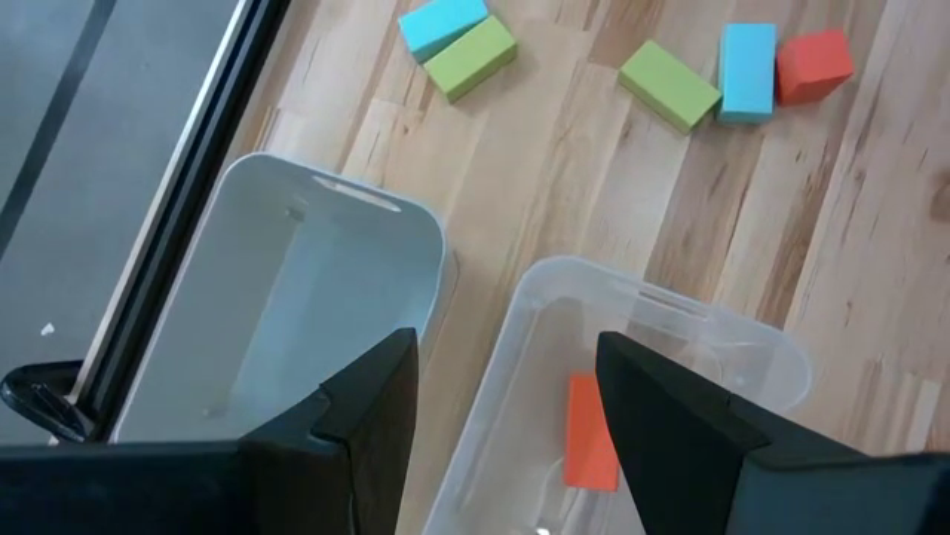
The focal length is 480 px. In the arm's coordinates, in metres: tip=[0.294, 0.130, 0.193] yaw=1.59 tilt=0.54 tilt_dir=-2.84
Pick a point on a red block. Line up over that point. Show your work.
Red block: at (590, 433)
Where the gripper would land: (549, 354)
Offset right in the picture ≈ 0.022 m
Offset up in the picture ≈ -0.043 m
Picture right, in the arm's axes = (cos(yaw), sin(yaw)) = (cos(1.59), sin(1.59)) = (-0.019, 1.000)
Picture up, in the arm's axes = (-sin(yaw), cos(yaw)) = (-1.000, -0.019)
Move = offset right * picture right + offset up * picture up = 0.022 * (-0.019, 1.000) + (-0.043) * (-1.000, -0.019) = (0.043, 0.023) m
New position = tip + move = (0.294, 0.130) + (0.043, 0.023) = (0.337, 0.153) m
Distance to move = sqrt(0.043^2 + 0.023^2) = 0.049 m
Lined up before moving (within 0.02 m)? 0.049 >= 0.02, so no
